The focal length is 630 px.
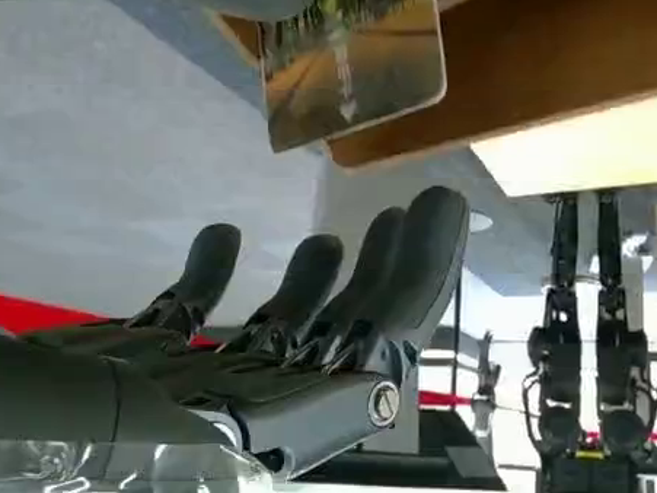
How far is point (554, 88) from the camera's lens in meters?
0.131

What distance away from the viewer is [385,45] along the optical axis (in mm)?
122

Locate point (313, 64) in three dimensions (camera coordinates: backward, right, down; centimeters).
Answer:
(-13.6, -0.3, -3.9)

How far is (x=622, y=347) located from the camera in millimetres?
1805

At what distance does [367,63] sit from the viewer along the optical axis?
125 millimetres

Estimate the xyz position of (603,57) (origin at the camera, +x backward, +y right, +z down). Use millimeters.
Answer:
(-125, 57, -39)

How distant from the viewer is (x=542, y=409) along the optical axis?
1842 millimetres

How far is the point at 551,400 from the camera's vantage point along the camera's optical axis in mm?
1837

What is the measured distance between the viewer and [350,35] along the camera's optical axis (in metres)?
0.128

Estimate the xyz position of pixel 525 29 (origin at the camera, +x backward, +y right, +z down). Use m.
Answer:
(-0.142, 0.046, -0.051)

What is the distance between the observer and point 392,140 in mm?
158

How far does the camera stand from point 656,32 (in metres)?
0.118
